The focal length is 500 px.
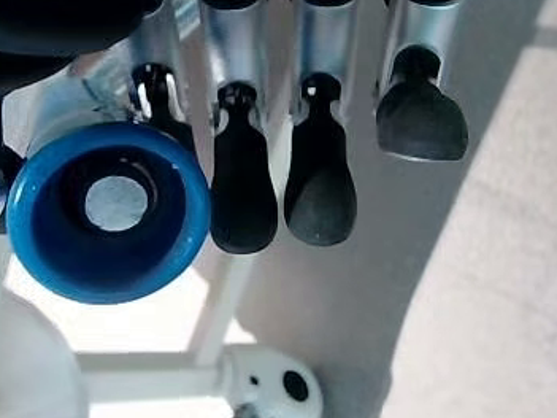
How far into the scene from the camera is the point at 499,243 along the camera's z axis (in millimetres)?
443

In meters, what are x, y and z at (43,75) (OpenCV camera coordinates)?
(-0.035, -0.020, 0.073)

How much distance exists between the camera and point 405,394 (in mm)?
483

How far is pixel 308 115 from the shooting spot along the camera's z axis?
0.138 m

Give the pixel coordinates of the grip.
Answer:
(110, 213)

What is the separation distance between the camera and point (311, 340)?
57.8cm

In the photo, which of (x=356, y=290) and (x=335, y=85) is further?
(x=356, y=290)

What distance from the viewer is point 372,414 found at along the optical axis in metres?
0.507

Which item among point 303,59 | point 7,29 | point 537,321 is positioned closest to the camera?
point 7,29

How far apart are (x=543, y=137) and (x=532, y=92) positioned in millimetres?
43

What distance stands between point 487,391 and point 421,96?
1.249 feet

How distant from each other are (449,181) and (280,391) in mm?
275

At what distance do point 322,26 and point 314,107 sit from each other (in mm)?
23

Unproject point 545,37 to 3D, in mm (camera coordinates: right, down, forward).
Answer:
(230, -149, 443)

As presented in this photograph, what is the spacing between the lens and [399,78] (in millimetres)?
128

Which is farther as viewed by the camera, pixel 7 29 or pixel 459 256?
pixel 459 256

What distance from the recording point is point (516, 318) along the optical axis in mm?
423

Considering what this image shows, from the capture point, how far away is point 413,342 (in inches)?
19.11
